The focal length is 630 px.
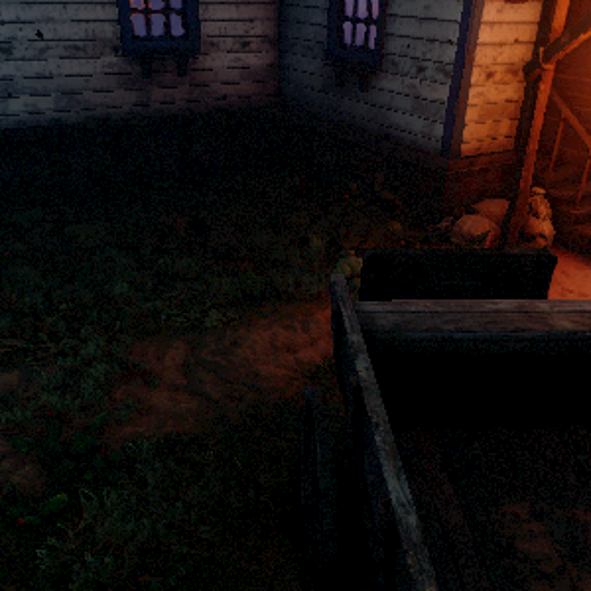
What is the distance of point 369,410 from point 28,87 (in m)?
8.46

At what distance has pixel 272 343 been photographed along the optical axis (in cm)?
584

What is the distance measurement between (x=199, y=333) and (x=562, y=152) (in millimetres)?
5301

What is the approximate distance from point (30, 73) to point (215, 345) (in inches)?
212

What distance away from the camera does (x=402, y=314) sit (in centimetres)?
299

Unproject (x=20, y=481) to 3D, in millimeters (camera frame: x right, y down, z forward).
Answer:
(-1807, 1243, 4016)

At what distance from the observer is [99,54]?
9356mm

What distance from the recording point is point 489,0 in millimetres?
7608

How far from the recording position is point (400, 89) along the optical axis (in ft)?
28.4

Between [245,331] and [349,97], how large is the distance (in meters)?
4.86

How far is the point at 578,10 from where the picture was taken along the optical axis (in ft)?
25.8

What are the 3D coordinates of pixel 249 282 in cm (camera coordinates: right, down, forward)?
(-48, -8, 670)

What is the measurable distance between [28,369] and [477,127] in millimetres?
6003

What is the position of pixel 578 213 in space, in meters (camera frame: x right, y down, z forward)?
(3.50, -0.94, 8.03)

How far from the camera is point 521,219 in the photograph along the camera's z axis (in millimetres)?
7517

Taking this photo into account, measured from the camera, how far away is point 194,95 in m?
10.3

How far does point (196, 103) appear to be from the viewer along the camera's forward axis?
1038 centimetres
